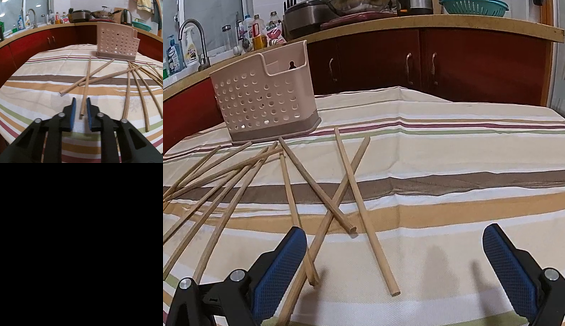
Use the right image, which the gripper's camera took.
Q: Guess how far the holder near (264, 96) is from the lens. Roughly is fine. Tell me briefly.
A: The distance between the lens and the holder near (264, 96) is 12 inches.
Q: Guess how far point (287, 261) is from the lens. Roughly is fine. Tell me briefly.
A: The distance between the lens and point (287, 261) is 4 inches.
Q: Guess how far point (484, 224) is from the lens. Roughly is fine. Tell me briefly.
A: The distance between the lens and point (484, 224) is 6 inches.
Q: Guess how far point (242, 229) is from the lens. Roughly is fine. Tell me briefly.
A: The distance between the lens and point (242, 229) is 7 inches.
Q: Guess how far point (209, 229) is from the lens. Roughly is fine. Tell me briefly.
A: The distance between the lens and point (209, 229) is 7 inches.
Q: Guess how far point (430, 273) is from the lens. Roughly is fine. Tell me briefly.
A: The distance between the lens and point (430, 273) is 5 inches.
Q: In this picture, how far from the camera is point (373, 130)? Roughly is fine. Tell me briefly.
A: The range from the camera to point (373, 130) is 12 inches.
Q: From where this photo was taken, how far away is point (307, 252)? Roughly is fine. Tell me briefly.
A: The z-distance from the camera to point (307, 252) is 6 inches.
